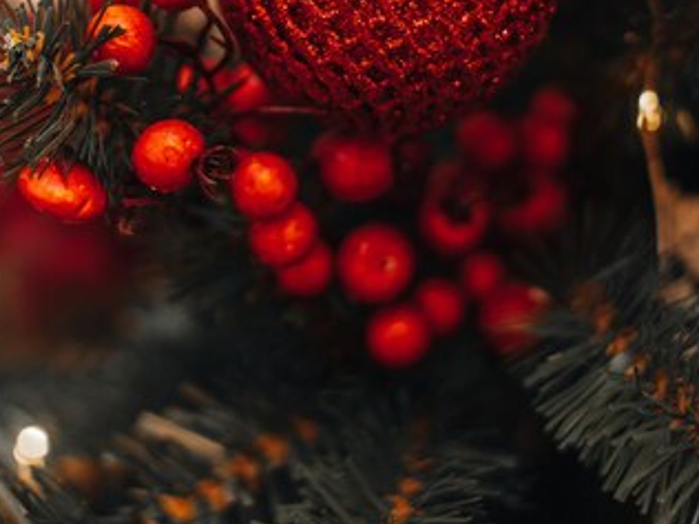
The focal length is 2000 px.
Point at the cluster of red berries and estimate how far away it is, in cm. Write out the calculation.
Location: (346, 173)
Edges: (98, 58), (545, 297)
Size in pixels = sqrt((545 - 98)^2 + (297 - 58)^2) = 507 px
Physical size ≈ 12.7 cm
Distance = focal length * physical size / size in pixels = 2000 * 12.7 / 507 = 50.1 cm
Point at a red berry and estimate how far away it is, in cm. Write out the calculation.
Location: (63, 191)
Edges: (18, 180), (105, 202)
Size in pixels = sqrt((105 - 18)^2 + (202 - 180)^2) = 90 px
Physical size ≈ 1.9 cm
Distance = focal length * physical size / size in pixels = 2000 * 1.9 / 90 = 42.2 cm
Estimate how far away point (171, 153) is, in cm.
43.6
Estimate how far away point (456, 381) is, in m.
0.52
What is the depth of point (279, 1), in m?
0.44
